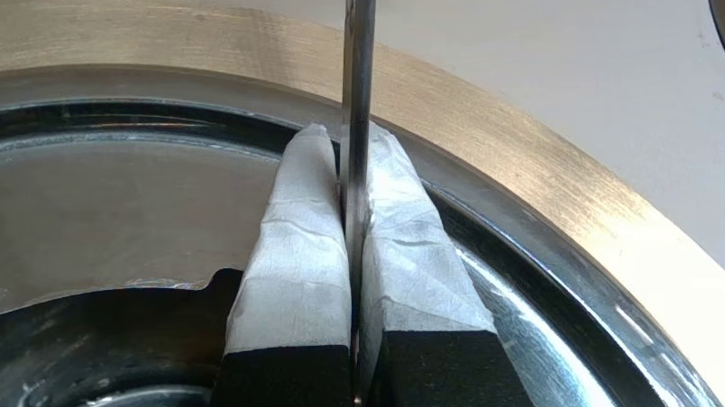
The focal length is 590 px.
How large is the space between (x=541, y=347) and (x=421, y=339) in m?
0.06

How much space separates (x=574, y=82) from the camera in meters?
0.19

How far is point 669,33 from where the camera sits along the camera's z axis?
0.722 feet

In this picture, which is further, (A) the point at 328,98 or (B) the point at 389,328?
(A) the point at 328,98

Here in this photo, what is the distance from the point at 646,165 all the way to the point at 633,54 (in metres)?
0.05

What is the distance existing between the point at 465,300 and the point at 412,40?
4.65 inches

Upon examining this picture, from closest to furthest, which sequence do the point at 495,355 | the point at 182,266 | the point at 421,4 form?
1. the point at 495,355
2. the point at 182,266
3. the point at 421,4

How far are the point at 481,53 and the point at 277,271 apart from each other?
0.420ft

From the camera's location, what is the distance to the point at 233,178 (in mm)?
137

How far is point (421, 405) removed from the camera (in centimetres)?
7.4

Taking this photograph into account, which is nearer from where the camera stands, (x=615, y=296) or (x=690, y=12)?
(x=615, y=296)

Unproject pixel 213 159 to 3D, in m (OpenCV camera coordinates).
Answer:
(-0.036, -0.011, 0.138)

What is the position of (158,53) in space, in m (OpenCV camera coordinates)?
(-0.053, -0.039, 0.145)

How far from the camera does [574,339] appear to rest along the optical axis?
13.6cm

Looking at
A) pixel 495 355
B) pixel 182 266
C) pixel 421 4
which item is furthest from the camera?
pixel 421 4

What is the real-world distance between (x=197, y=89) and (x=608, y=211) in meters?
0.11

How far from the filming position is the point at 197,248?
0.13 metres

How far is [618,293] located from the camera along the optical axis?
14.2cm

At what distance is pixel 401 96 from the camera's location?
6.22 inches

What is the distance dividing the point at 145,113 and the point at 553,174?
10.6 centimetres

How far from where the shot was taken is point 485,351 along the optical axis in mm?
82

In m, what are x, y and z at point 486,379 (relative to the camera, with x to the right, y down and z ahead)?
(0.015, 0.022, 0.078)
